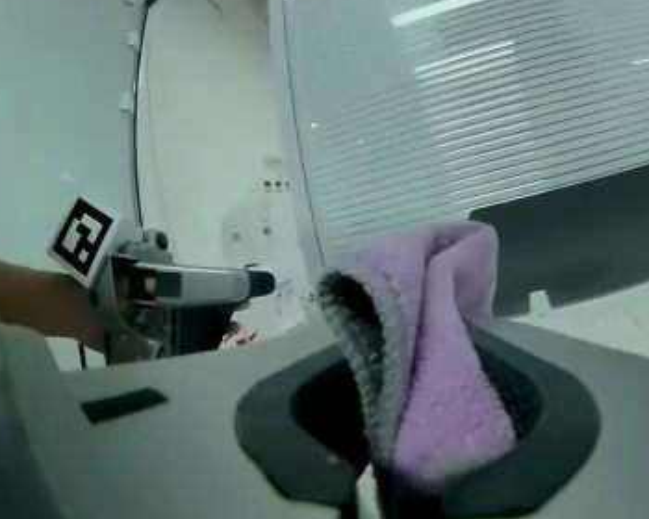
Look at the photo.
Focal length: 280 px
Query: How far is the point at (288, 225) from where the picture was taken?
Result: Roughly 222.8 cm.
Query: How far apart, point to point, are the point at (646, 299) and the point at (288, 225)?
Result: Roughly 212.4 cm.
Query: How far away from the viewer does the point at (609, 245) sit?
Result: Roughly 36.9 cm.
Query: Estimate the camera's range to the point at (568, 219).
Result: Roughly 39.8 cm.
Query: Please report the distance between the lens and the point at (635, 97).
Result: Roughly 27.5 cm.
